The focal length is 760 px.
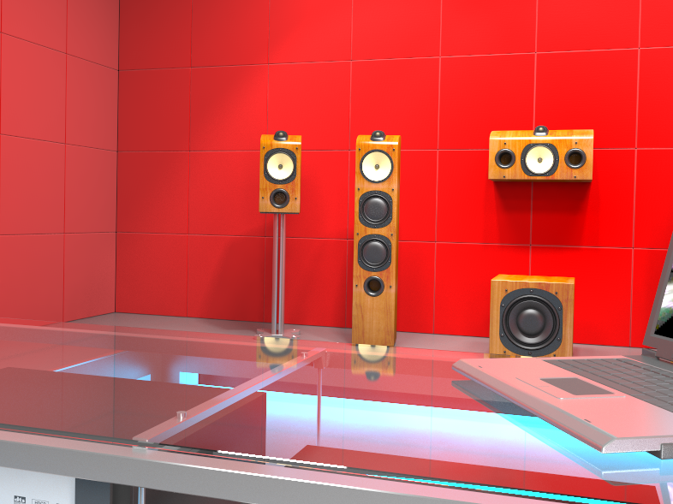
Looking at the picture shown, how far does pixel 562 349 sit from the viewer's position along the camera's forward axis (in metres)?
3.34

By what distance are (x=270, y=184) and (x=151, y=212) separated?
1174 millimetres

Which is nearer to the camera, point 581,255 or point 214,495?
point 214,495

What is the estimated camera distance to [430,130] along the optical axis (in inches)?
161

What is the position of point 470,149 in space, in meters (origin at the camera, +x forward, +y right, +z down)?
(4.03, 0.71, -0.55)

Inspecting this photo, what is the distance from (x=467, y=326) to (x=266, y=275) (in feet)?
3.89

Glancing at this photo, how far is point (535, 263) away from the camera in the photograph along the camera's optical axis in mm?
3956

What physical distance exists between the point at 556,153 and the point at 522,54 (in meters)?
0.61

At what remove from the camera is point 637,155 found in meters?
3.78

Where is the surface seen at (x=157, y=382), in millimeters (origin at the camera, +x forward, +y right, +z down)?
(876, -205, 149)

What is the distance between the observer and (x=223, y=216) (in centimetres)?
449

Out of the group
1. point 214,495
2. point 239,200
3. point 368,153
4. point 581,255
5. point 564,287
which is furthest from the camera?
point 239,200

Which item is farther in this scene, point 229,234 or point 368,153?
point 229,234

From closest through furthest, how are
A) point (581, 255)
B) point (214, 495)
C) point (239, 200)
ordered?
point (214, 495) → point (581, 255) → point (239, 200)

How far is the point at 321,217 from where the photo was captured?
169 inches

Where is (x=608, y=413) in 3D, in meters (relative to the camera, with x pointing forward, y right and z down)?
(0.70, 0.25, 0.15)

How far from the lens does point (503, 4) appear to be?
156 inches

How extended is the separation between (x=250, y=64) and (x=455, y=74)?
3.95 ft

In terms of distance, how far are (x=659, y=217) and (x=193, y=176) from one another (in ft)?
8.52

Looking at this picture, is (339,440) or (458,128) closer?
(339,440)

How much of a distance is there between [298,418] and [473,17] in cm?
363

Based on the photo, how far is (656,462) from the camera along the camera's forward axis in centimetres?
62

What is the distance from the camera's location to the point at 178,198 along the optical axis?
4575 millimetres
